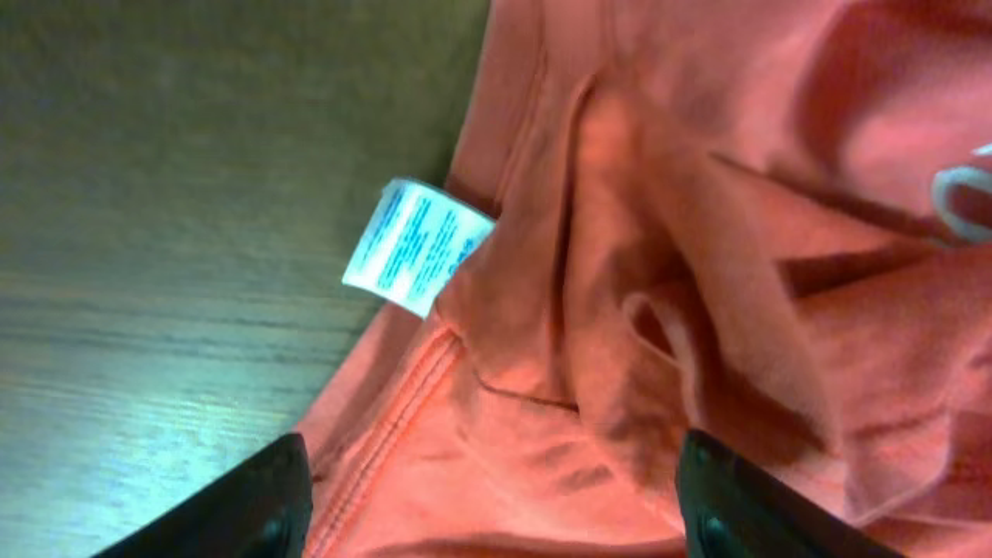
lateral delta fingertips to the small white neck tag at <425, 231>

The lateral offset of the small white neck tag at <425, 231> from the gripper fingertips is 1.8 centimeters left.

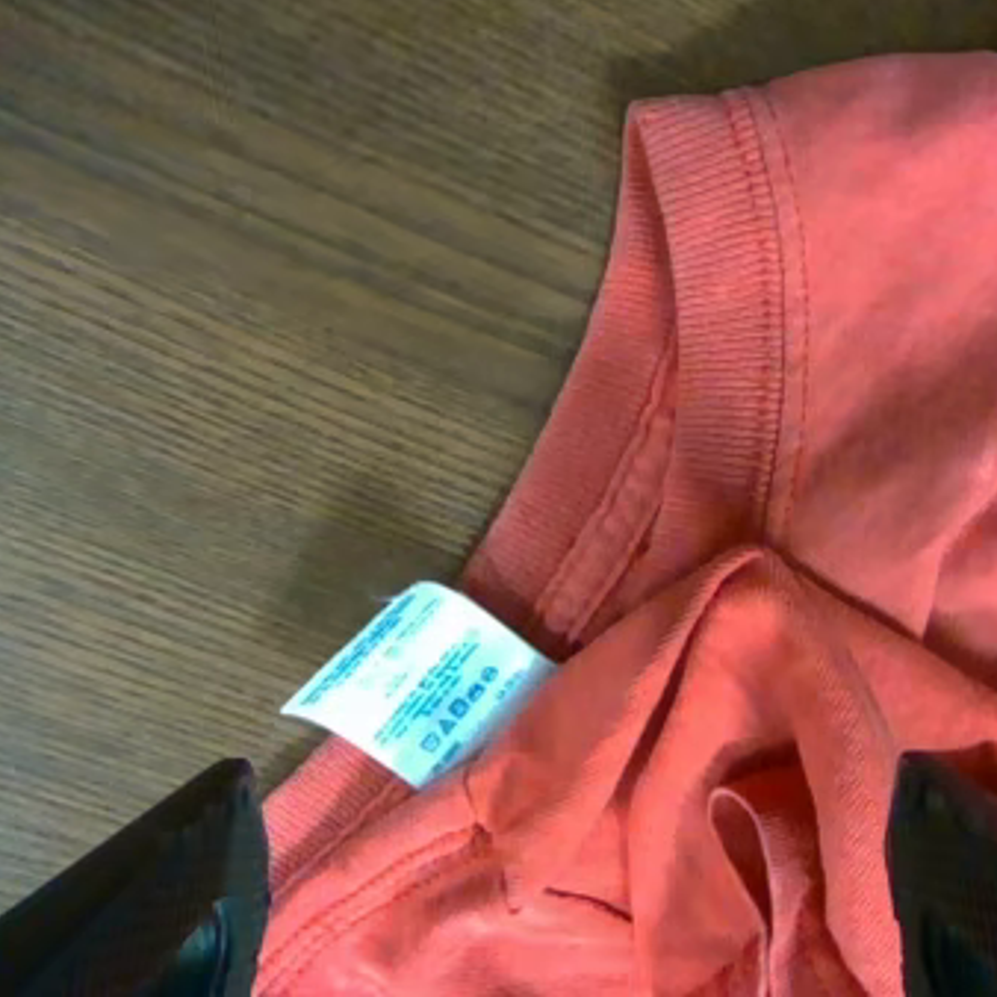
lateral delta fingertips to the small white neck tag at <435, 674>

The lateral offset of the small white neck tag at <435, 674> from the gripper fingertips is 2.6 centimeters left.

